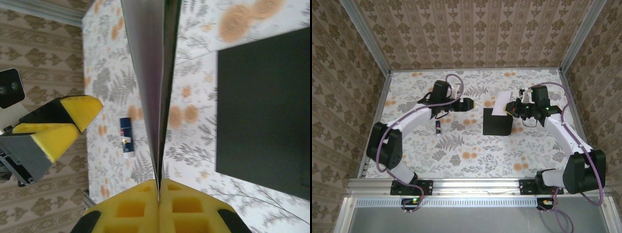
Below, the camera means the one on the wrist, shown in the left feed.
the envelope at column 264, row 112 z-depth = 22 centimetres
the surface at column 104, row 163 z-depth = 61 centimetres
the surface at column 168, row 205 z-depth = 7 centimetres
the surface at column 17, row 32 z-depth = 67 centimetres
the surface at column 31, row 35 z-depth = 70 centimetres
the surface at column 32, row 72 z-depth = 70 centimetres
